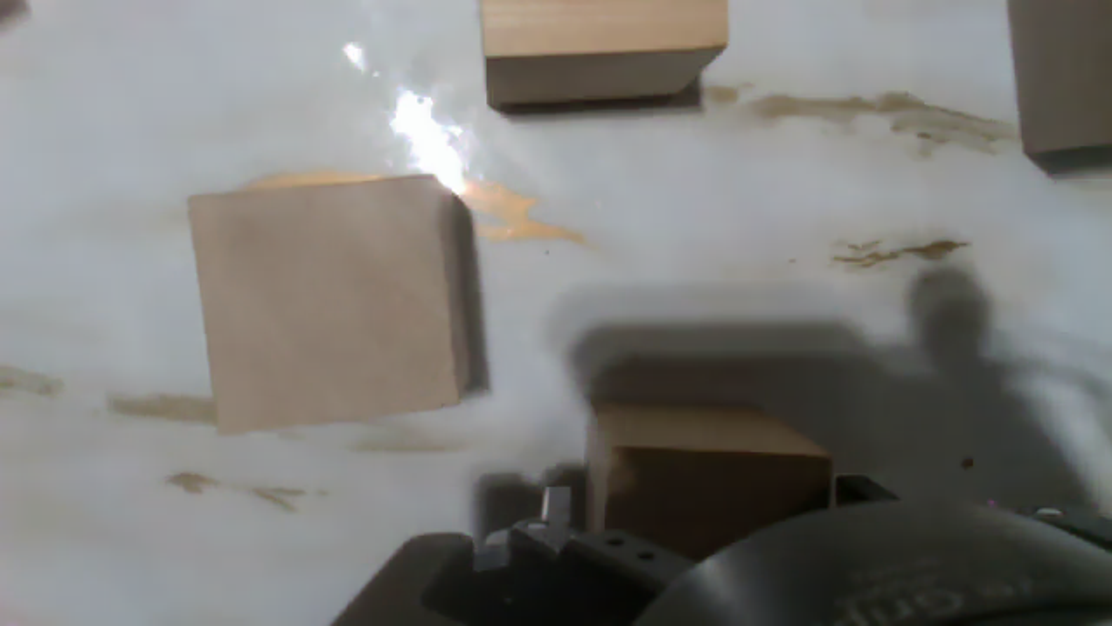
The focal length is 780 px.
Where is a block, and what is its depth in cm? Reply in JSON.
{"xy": [574, 51], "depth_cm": 19.2}
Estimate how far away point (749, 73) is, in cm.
25.0
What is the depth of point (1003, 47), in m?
0.26
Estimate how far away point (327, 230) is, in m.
0.18
